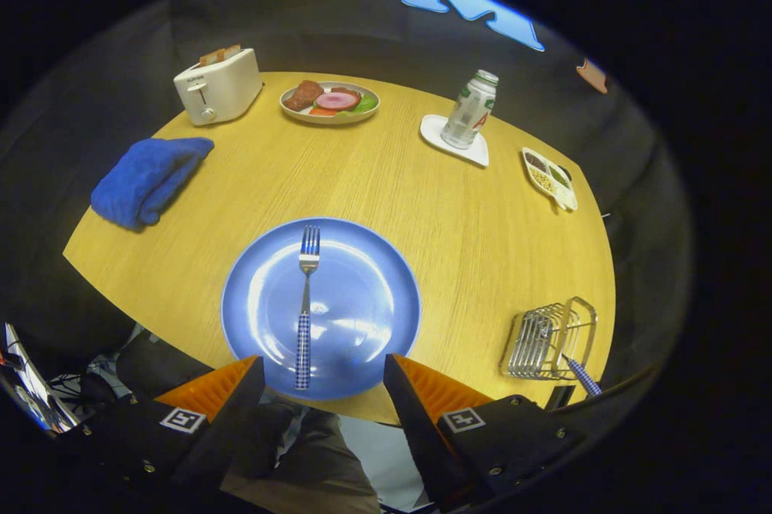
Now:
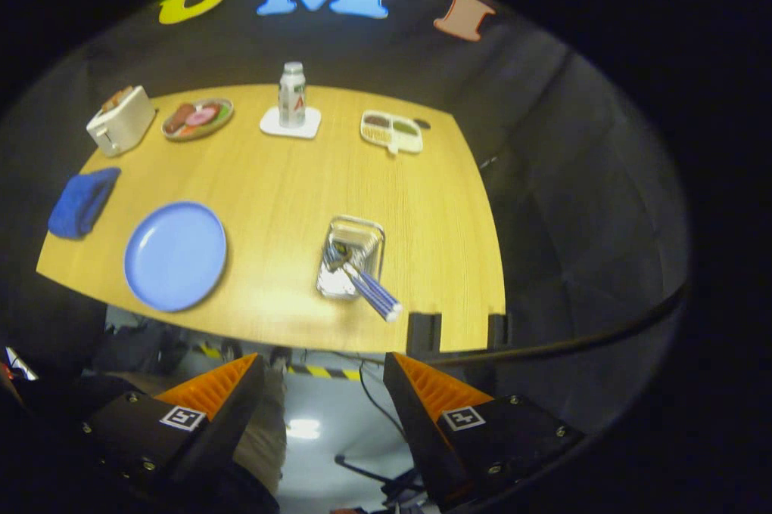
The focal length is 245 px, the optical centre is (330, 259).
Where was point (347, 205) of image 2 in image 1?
[531, 266]
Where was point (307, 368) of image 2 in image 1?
hidden
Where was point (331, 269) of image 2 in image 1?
[530, 349]
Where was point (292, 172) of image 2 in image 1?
[475, 205]
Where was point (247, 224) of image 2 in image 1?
[430, 269]
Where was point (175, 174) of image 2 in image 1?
[307, 165]
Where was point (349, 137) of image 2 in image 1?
[516, 175]
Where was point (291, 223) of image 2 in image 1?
[483, 278]
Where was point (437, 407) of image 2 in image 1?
on the gripper
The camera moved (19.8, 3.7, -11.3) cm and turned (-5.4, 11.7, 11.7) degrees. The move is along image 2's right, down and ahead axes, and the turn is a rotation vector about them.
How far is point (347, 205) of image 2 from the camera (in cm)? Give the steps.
Match in image 1: (531, 266)
Lens distortion: too large to triangulate
Depth ≈ 42.3 cm
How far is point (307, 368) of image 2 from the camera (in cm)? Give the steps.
Match in image 1: hidden, so can't triangulate
Depth ≈ 89.4 cm
